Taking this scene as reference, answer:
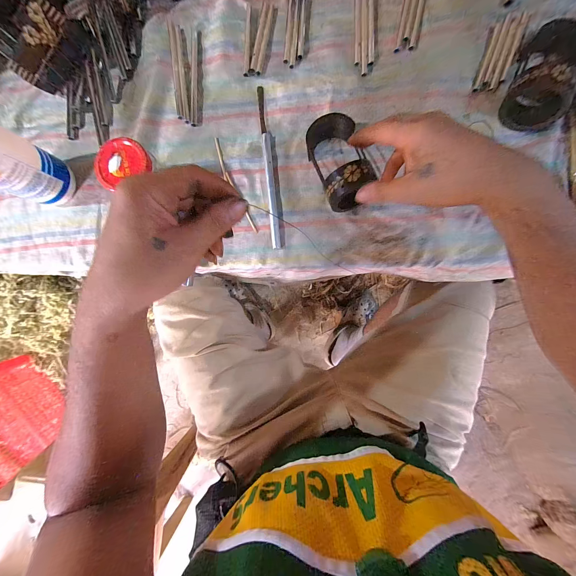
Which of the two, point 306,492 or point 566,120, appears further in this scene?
point 566,120

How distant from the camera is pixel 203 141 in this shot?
1.232ft

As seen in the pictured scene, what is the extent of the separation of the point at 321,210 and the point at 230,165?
0.506 ft

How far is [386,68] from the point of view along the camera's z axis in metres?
0.352

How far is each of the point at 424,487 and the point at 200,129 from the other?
532mm

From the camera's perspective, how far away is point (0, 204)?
0.392 meters

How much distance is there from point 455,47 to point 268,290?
2.388 feet

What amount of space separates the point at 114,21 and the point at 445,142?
1.623 ft

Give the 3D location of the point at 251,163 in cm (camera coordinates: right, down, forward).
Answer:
(-5.5, -18.8, 37.2)

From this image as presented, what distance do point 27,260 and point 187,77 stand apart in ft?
1.228

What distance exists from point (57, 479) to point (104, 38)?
55.7cm

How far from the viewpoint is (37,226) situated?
0.391 meters

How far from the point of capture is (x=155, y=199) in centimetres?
16.5

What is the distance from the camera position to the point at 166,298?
42.9cm

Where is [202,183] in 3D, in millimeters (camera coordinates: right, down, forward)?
(-64, -78, 185)

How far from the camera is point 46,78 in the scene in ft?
1.174

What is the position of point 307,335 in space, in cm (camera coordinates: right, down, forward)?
(7.2, 17.6, 90.9)

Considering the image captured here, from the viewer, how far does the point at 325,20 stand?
14.13 inches

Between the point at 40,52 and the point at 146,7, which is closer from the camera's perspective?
the point at 40,52

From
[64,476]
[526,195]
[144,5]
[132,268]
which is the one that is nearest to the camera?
[132,268]

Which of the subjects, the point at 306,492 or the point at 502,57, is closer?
the point at 306,492

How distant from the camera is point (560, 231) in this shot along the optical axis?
19.5cm

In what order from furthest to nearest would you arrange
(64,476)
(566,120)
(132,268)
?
(566,120) → (64,476) → (132,268)
